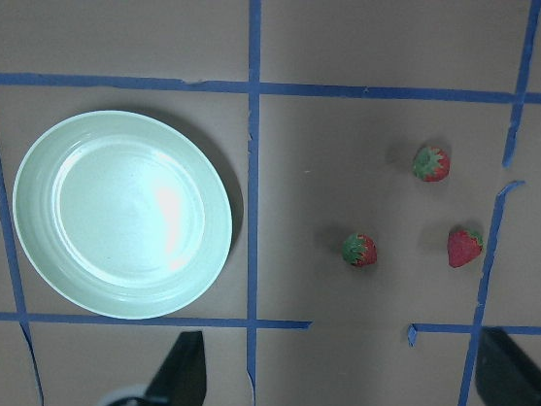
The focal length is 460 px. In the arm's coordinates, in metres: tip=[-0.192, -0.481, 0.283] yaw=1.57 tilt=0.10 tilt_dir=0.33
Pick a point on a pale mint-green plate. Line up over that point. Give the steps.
Pale mint-green plate: pixel (122, 220)
Going straight down, the gripper lands at: (316, 185)
Error right in the image ≈ -0.184 m
Error up in the image ≈ -0.029 m
Image right, in the arm's axes = (cos(yaw), sin(yaw)) = (cos(1.57), sin(1.57)) = (0.001, 1.000)
Image up, in the arm's axes = (-sin(yaw), cos(yaw)) = (-1.000, 0.001)
Move = error right × image right + error up × image up = -0.184 × (0.001, 1.000) + (-0.029) × (-1.000, 0.001) = (0.029, -0.184) m
Target = tip + move = (-0.192, -0.481) + (0.029, -0.184) = (-0.163, -0.665) m
Length of the move = √(0.029² + (-0.184)²) = 0.186 m
Lined up before the move (within 0.02 m)? 0.186 ≥ 0.02, so no
